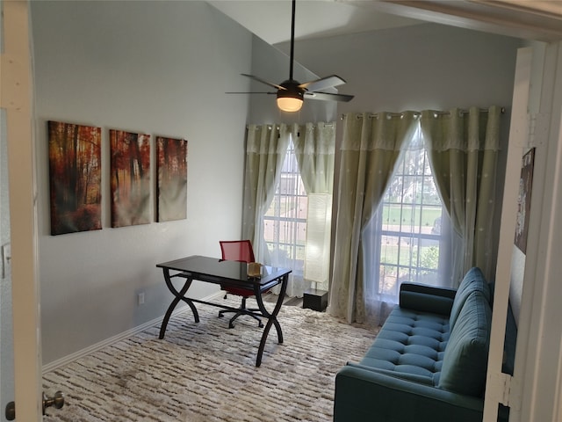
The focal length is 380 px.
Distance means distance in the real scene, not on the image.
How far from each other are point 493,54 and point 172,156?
3.52 meters

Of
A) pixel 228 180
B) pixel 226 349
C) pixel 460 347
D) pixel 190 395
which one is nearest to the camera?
pixel 460 347

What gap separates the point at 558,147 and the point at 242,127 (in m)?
4.79

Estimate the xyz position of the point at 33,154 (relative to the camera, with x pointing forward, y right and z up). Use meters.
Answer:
(0.98, -0.65, 0.15)

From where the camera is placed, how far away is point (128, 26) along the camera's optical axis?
3.62m

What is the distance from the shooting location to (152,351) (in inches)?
140

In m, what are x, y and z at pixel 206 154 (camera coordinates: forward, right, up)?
(4.83, -0.95, 0.73)

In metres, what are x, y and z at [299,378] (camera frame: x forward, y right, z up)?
(3.17, 0.16, -1.41)

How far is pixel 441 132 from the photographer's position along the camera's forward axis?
3.98m

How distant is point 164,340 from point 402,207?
2.93 m

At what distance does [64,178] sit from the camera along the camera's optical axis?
3.12 meters

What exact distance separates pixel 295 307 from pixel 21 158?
14.4 feet

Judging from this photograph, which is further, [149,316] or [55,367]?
[149,316]

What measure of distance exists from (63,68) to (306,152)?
9.70 feet

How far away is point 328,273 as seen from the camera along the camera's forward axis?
488cm

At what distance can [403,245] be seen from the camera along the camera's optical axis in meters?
4.31

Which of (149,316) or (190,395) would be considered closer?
(190,395)

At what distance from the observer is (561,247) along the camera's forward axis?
0.97 meters

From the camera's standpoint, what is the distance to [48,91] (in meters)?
2.99

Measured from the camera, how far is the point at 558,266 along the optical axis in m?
0.97

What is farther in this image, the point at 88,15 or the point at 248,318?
the point at 248,318

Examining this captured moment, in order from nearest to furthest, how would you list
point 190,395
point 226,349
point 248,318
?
point 190,395 → point 226,349 → point 248,318

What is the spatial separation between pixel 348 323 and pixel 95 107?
349cm
